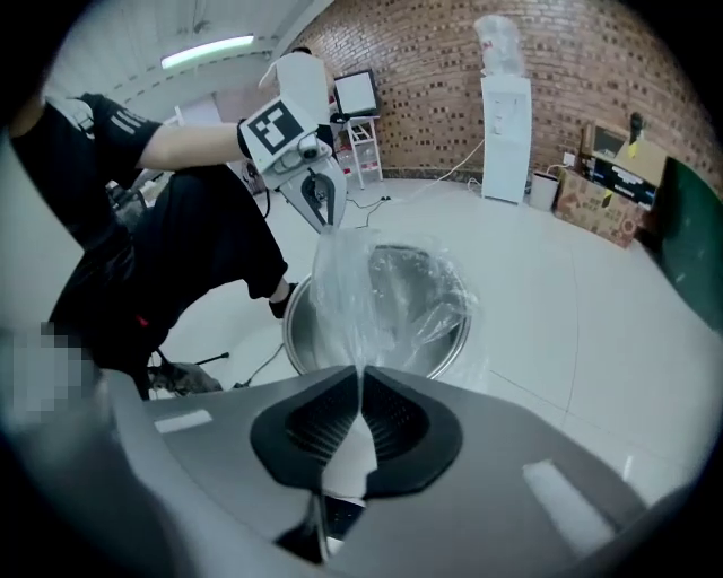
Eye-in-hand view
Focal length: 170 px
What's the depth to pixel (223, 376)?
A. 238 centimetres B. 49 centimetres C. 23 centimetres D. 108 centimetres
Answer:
B
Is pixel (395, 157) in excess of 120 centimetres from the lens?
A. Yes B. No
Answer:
A
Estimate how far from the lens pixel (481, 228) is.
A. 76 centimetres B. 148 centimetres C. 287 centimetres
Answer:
A
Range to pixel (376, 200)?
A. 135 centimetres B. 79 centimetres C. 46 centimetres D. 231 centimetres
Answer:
A
